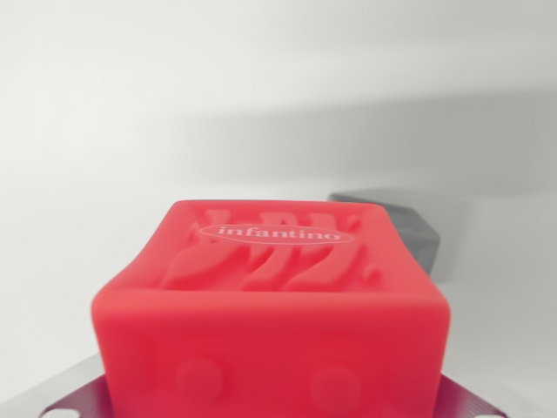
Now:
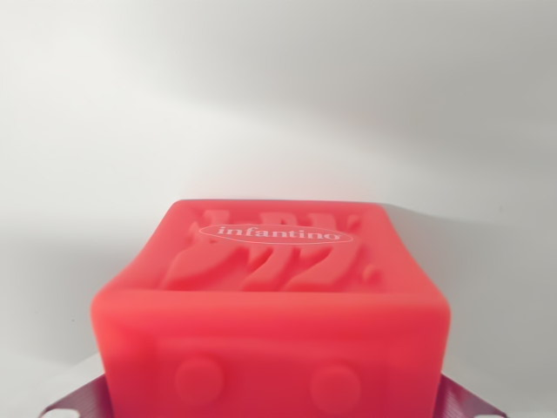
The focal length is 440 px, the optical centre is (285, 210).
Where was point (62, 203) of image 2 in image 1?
[79, 79]
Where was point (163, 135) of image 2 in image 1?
[108, 31]
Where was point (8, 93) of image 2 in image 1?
[42, 37]
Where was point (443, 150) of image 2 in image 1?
out of view
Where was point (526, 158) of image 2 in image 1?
out of view
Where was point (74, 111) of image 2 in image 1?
[70, 35]
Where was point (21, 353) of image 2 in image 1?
[88, 164]
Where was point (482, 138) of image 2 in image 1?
out of view
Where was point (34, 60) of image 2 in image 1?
[47, 18]
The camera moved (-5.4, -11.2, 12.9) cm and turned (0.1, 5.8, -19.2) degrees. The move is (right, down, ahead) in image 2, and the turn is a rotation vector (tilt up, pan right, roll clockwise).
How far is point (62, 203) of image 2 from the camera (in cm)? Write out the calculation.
Same point in image 1: (79, 79)
Lens distortion: small
Corrected for the turn = (79, 79) rotated by (-0.1, -5.8, 19.2) degrees = (81, 2)
Parallax in y = 2 - 203 = -201 px
Pixels from centre = 2 - 210 = -208 px
Depth = (focal length * move down - pixels from centre * move ahead) / parallax = (440 * (-11.2) - (-208) * 12.9) / (-201) = (-4928 - (-2683.2)) / (-201) = -2244.8 / (-201) = 11.2 cm
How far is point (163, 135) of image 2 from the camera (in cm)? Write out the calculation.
Same point in image 1: (108, 31)
Lens distortion: small
Corrected for the turn = (108, 31) rotated by (-0.1, -5.8, 19.2) degrees = (128, -33)
Parallax in y = -33 - 135 = -168 px
Pixels from centre = -33 - 210 = -243 px
Depth = (focal length * move down - pixels from centre * move ahead) / parallax = (440 * (-11.2) - (-243) * 12.9) / (-168) = (-4928 - (-3134.7)) / (-168) = -1793.3 / (-168) = 10.7 cm
